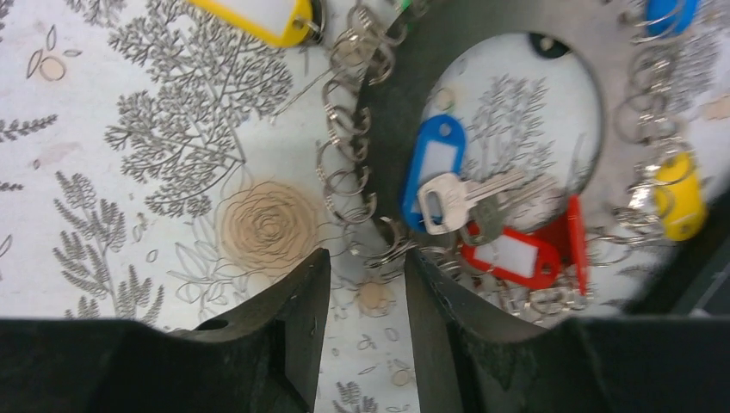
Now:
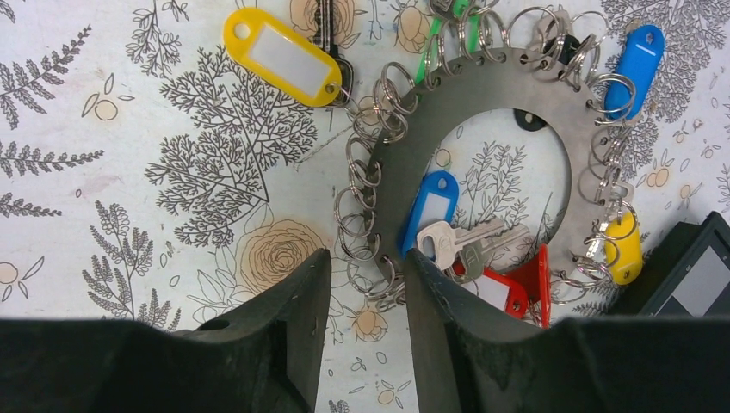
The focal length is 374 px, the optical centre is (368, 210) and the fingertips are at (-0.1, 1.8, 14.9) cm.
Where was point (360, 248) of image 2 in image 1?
[355, 211]
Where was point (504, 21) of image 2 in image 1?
out of view
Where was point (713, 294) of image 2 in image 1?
out of view
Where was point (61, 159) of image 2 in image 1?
[12, 127]
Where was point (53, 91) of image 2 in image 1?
out of view
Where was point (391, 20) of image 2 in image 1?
out of view
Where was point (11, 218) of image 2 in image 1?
out of view
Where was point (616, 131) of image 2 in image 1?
[661, 52]
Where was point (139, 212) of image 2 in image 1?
[104, 181]
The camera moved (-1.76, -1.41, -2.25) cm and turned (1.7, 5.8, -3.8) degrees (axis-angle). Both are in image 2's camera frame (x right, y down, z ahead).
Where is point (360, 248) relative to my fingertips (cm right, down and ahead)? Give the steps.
Match in image 1: (355, 211)
Lens distortion: small
Corrected for the turn = (355, 211) rotated by (-1.7, -5.8, 3.8) degrees = (316, 220)
Shift in x = 316 - 360 = -44 px
Pixels from centre = 316 - 368 = -52 px
Depth = (focal length × move right - pixels from centre × move ahead) / shift = (374 × (-1.76) - (-52) × (-2.25)) / (-44) = (-658.24 - 117) / (-44) = -775.24 / (-44) = 17.6 cm
Right of the camera = (x - centre x) × depth / focal length = (360 - 368) × 17.6 / 374 = -0.4 cm
Down from the camera = (y - centre y) × depth / focal length = (248 - 210) × 17.6 / 374 = 1.8 cm
Offset = (right, down, depth) - fingertips = (-0.4, 1.8, 17.6) - (-0.1, 1.8, 14.9) = (-0.3, 0.0, 2.7) cm
Between the fingers? no
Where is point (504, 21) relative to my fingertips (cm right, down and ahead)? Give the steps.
Match in image 1: out of view, so can't triangulate
Estimated depth ≈ 17.1 cm
Right of the camera ≈ 6.3 cm
Down from the camera ≈ -8.8 cm
Offset = (right, down, depth) - fingertips = (6.3, -8.8, 17.1) - (-0.1, 1.8, 14.9) = (6.4, -10.6, 2.2) cm
Between the fingers? no
